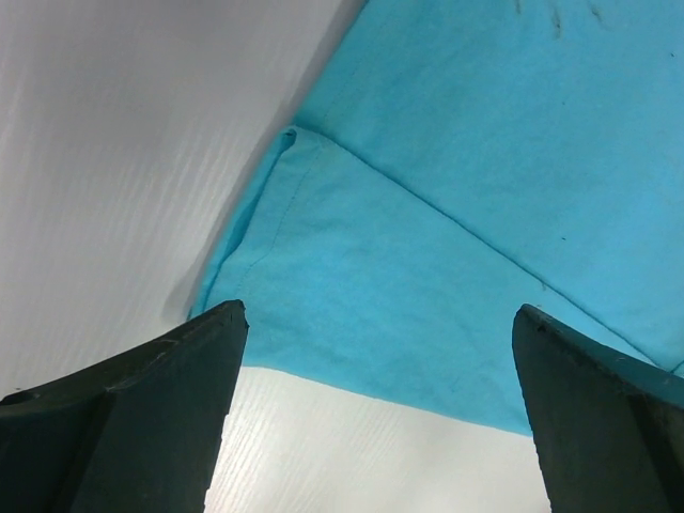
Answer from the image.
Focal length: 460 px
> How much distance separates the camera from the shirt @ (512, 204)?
That's 24.7 centimeters.
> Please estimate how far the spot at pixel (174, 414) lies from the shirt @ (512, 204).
I'd say 20.3 centimeters.
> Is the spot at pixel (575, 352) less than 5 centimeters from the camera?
no
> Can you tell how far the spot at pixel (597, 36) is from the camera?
Approximately 21.3 centimeters.
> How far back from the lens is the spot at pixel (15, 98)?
The depth is 16.7 centimeters.
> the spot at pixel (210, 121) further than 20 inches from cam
no
